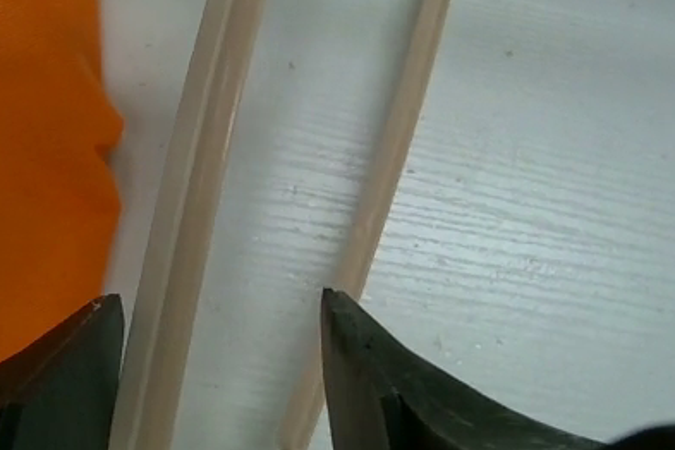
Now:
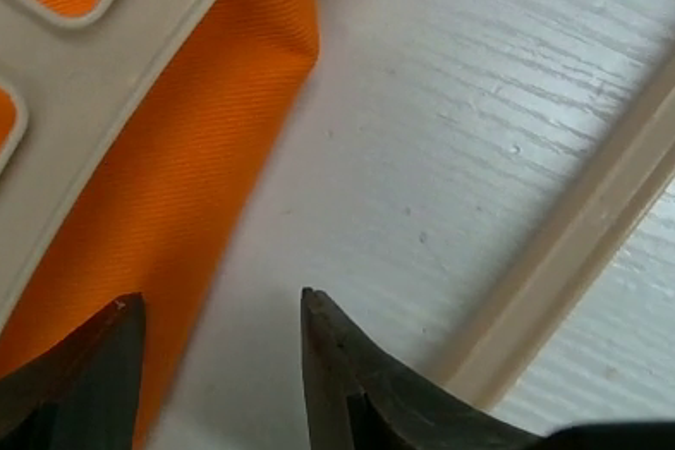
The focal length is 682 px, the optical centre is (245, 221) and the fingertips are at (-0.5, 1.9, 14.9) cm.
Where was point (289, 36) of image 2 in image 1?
[101, 200]
